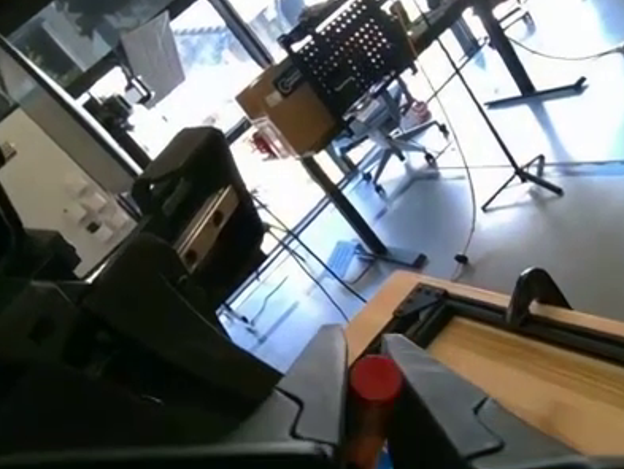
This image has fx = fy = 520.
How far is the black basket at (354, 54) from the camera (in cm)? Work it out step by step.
Physical size ≈ 41.0 cm
Edges: (308, 81), (392, 18)
Apparent size = √((392 - 308)² + (81 - 18)²) = 105 px
Depth = focal length × physical size / apparent size = 520 × 41.0 / 105 = 203.0 cm
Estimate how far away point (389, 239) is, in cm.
296.9
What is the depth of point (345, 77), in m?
2.076
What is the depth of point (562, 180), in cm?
230.3
